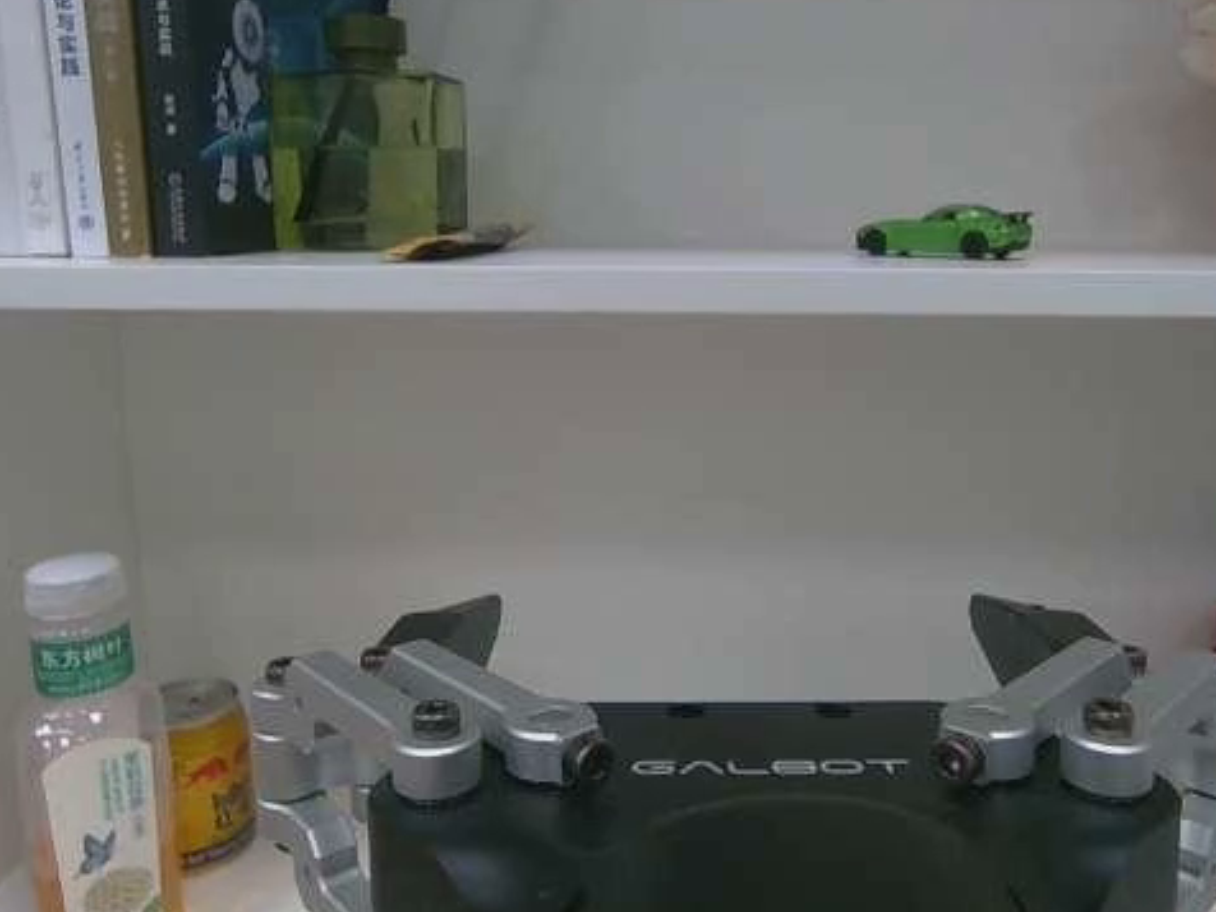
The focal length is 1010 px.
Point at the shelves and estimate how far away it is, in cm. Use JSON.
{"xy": [744, 637], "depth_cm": 67.9}
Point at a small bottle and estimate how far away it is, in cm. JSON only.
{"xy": [93, 782], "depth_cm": 45.4}
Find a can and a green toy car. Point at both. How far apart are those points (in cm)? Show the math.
Can: at (205, 765), depth ≈ 55.6 cm
Green toy car: at (946, 236), depth ≈ 46.2 cm
Offset across the image ≈ 47.9 cm
Depth offset = 55.6 − 46.2 = 9.4 cm
Distance = √(offset across the image² + depth offset²) = √(47.9² + 9.4²) = 48.8 cm
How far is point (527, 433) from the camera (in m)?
0.657
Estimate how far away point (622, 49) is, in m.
0.613
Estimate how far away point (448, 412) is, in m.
0.656
